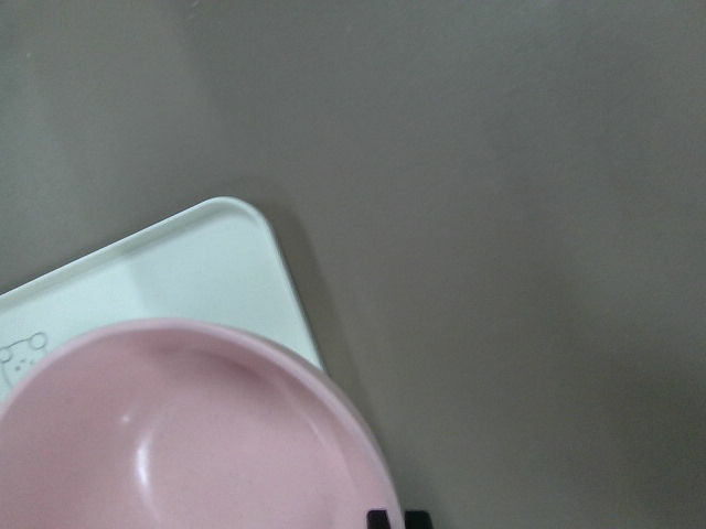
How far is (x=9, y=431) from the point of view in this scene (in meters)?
0.185

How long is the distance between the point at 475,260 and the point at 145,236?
0.219 m

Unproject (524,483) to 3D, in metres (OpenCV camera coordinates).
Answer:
(0.095, 0.123, 0.284)

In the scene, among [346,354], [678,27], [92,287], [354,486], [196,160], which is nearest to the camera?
[354,486]

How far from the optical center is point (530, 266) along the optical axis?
0.899ft

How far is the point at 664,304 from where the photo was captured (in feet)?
0.837

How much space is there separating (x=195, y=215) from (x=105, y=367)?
0.158m

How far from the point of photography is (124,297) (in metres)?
0.362

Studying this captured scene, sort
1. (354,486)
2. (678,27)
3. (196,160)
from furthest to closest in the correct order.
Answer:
(196,160)
(678,27)
(354,486)

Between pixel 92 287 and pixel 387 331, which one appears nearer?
pixel 387 331

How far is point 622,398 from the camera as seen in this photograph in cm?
26.5

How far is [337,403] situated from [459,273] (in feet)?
0.411

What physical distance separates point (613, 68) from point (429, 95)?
93mm

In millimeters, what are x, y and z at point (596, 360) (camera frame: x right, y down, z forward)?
(127, 52, 268)

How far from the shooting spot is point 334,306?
31.2 cm

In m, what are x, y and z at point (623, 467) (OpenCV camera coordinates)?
(0.141, 0.108, 0.267)

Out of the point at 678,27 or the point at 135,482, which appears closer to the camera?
the point at 135,482

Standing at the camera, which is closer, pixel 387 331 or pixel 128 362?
pixel 128 362

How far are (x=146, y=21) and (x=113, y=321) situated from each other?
0.208 m

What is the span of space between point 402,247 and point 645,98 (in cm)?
14.4

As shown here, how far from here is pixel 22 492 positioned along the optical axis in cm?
18.8

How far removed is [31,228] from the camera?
388 mm

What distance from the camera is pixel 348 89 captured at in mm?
299
